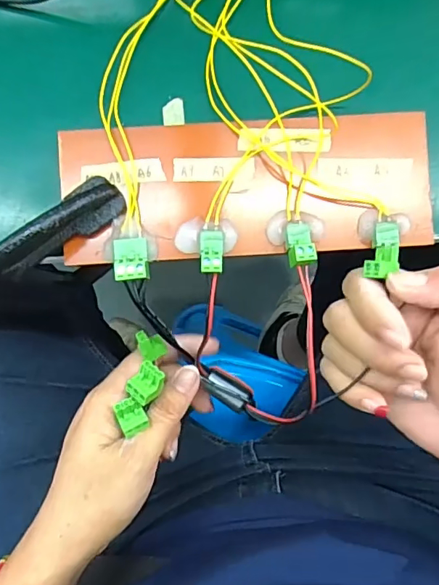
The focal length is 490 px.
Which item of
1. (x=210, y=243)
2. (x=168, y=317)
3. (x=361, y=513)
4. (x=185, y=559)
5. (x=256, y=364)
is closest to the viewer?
(x=210, y=243)

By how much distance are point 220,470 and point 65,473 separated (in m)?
0.179

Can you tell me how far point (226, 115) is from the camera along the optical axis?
26.8 cm

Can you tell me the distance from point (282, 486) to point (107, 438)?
0.509ft

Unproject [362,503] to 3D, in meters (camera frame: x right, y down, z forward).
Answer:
(0.106, 0.156, 0.368)

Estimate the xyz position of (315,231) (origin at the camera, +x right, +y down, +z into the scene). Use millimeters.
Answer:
(51, -33, 265)

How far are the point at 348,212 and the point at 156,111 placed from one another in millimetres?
121

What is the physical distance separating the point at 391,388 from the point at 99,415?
166mm

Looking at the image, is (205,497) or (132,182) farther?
(205,497)

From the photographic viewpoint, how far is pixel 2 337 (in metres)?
0.427

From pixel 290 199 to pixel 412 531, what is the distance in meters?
0.259

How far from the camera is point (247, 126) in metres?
0.264

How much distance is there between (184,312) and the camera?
1.014m

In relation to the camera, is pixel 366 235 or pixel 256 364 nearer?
pixel 366 235

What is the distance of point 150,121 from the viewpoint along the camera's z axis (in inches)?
10.95

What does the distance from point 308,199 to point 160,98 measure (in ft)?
0.333

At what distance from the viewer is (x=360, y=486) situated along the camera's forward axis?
1.261 ft

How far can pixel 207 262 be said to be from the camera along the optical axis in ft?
0.820

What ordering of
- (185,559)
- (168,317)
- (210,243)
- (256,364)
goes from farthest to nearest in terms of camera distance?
(168,317) > (256,364) > (185,559) > (210,243)

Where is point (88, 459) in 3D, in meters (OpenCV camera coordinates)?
(-0.074, 0.094, 0.281)

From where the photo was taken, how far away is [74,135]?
27.0 cm

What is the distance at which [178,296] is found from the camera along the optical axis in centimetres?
106.6

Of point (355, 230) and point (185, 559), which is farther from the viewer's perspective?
point (185, 559)
